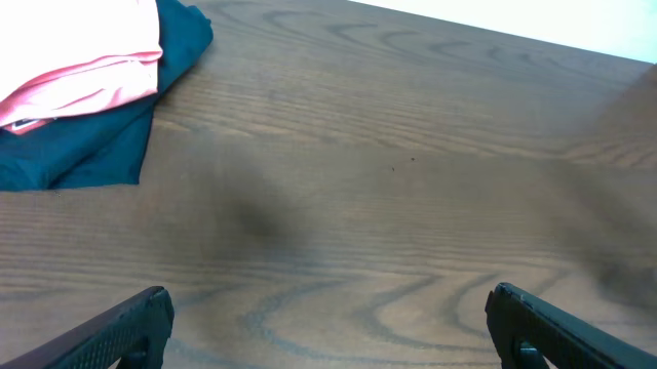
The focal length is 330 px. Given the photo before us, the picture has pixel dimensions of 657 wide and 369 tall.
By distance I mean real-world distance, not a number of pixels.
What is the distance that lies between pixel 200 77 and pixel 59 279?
0.277m

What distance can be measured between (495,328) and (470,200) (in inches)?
15.14

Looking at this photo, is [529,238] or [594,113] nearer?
[529,238]

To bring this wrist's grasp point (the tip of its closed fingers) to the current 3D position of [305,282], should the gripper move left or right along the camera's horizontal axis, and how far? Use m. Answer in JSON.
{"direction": "left", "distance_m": 0.025}

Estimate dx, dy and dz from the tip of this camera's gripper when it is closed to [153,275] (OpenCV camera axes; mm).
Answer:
(-161, 48, 206)

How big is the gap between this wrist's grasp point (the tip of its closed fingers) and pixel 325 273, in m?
0.257

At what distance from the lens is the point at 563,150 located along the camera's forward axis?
1.836 ft

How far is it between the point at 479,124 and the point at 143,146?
1.578 feet

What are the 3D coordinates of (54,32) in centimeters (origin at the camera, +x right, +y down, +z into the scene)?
(-22.1, -12.3, 26.4)

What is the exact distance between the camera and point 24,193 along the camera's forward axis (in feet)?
1.010

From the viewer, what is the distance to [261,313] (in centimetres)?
30.9

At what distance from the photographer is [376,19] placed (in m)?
0.614

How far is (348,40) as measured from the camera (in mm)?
561

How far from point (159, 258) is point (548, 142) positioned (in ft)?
1.972

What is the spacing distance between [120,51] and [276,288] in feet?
0.842

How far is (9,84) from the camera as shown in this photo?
251 mm

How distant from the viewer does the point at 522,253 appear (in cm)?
42.5

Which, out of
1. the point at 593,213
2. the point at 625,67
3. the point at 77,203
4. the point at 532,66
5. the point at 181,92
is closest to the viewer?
the point at 77,203

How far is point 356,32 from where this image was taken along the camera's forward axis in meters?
0.579

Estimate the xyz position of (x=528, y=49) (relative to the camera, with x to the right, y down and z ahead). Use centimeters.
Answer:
(42.4, -29.2, 71.1)

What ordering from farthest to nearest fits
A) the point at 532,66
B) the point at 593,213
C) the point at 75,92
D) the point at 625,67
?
the point at 625,67 → the point at 532,66 → the point at 593,213 → the point at 75,92

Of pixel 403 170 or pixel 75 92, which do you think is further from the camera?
pixel 403 170

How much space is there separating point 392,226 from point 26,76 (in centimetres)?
36.3

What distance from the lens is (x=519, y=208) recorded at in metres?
0.465

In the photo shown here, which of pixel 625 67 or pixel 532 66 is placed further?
pixel 625 67

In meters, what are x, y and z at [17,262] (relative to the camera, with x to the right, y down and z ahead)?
(-0.265, 0.066, 0.279)

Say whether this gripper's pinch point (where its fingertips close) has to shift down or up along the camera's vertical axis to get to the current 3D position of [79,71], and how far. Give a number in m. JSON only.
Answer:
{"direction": "up", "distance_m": 0.130}
